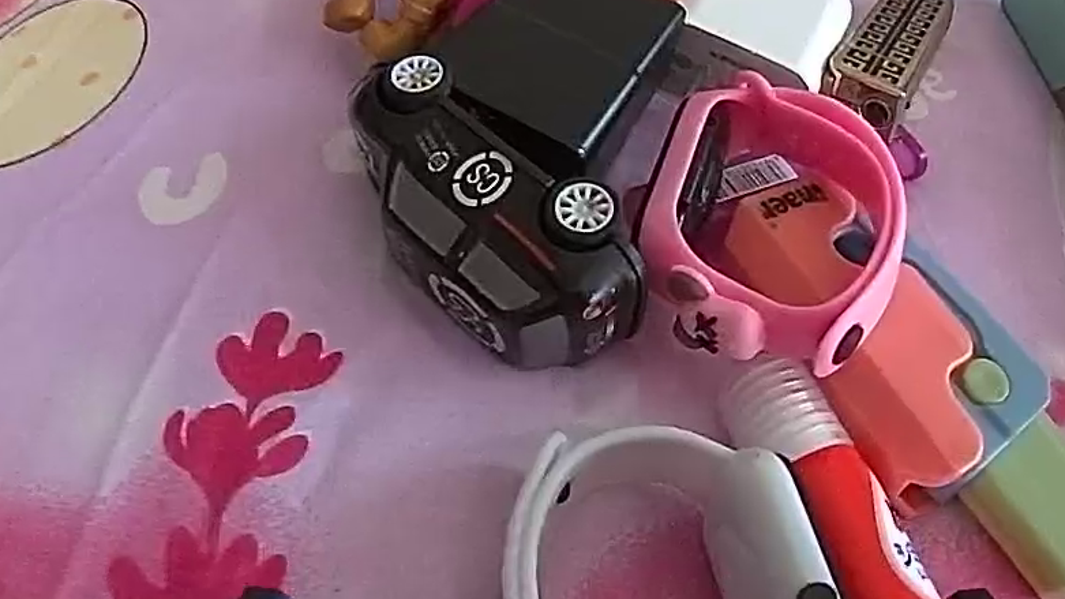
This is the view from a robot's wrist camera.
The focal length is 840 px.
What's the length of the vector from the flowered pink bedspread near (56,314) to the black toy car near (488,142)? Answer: About 9.3 cm
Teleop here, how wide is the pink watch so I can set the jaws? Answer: About 4.7 cm
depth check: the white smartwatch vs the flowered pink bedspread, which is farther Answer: The flowered pink bedspread
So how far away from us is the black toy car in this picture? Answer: About 14.2 cm
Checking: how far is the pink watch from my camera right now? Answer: About 16.0 cm
